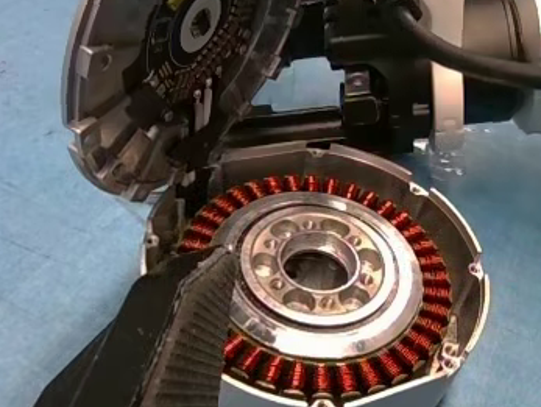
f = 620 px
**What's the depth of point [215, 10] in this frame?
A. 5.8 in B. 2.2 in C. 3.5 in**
A. 5.8 in

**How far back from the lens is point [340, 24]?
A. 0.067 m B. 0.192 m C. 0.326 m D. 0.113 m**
B. 0.192 m

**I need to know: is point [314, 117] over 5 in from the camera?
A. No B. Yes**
B. Yes

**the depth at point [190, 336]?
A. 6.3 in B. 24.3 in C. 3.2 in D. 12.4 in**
C. 3.2 in

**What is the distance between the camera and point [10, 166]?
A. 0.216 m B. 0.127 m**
A. 0.216 m

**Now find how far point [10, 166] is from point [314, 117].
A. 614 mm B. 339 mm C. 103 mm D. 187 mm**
C. 103 mm

